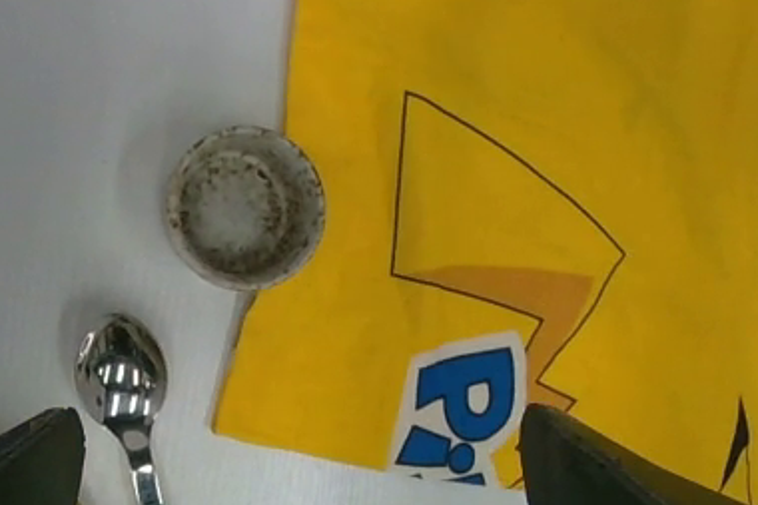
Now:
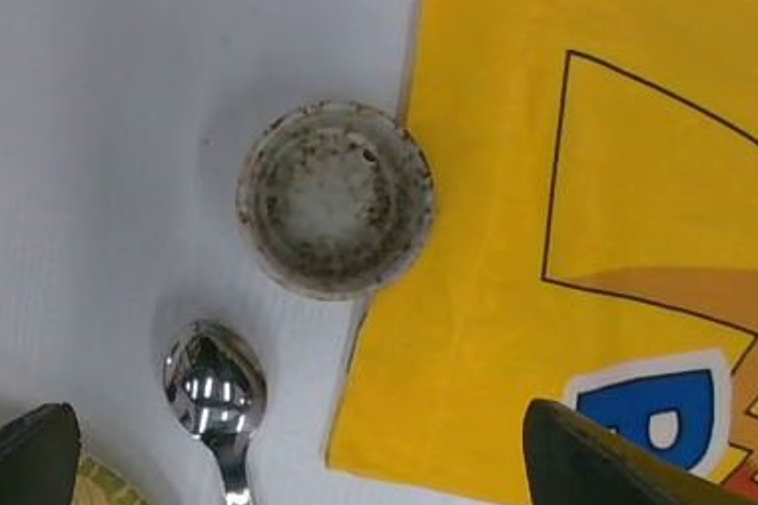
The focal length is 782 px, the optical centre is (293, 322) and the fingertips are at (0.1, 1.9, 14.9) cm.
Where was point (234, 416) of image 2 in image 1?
[141, 398]
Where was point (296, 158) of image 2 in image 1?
[202, 177]
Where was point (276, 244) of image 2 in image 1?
[195, 248]
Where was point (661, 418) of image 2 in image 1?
[476, 388]
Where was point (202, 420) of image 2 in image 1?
[113, 404]
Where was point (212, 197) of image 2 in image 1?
[121, 212]
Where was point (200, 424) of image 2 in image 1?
[111, 408]
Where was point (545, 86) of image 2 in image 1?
[389, 119]
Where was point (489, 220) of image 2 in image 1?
[351, 225]
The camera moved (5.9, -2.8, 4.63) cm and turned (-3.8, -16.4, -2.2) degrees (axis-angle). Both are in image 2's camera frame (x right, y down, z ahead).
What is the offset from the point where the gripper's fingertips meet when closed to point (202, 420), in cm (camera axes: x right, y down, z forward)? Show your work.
Same point in image 1: (113, 404)
Lens distortion: small
Without the rotation = (113, 404) rotated by (3.8, 16.4, 2.2) degrees = (338, 348)
Parallax in x = 338 − 202 = 136 px
Pixels from centre = 338 − 293 = 45 px
Depth = (focal length × move right − pixels from centre × move ahead) / parallax = (782 × 5.9 − 45 × 4.63) / 136 = (4613.8 − 208.35) / 136 = 4405.45 / 136 = 32.4 cm
Right of the camera = (x − centre x) × depth / focal length = (202 − 293) × 32.4 / 782 = -3.8 cm
Down from the camera = (y − centre y) × depth / focal length = (420 − 322) × 32.4 / 782 = 4.1 cm
From the fingertips = (right, down, depth) − fingertips = (-3.8, 4.1, 32.4) − (0.1, 1.9, 14.9) = (-3.9, 2.2, 17.5) cm
Between the fingers? no
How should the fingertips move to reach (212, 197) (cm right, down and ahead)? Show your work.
Same point in image 1: (121, 212)
Lens distortion: small
Without the rotation = (121, 212) rotated by (3.8, 16.4, 2.2) degrees = (352, 159)
Parallax in x = 352 − 212 = 140 px
Pixels from centre = 352 − 293 = 59 px
Depth = (focal length × move right − pixels from centre × move ahead) / parallax = (782 × 5.9 − 59 × 4.63) / 140 = (4613.8 − 273.17) / 140 = 4340.63 / 140 = 31.0 cm
Right of the camera = (x − centre x) × depth / focal length = (212 − 293) × 31.0 / 782 = -3.2 cm
Down from the camera = (y − centre y) × depth / focal length = (197 − 322) × 31.0 / 782 = -5.0 cm
From the fingertips = (right, down, depth) − fingertips = (-3.2, -5.0, 31.0) − (0.1, 1.9, 14.9) = (-3.3, -6.9, 16.1) cm
Between the fingers? no
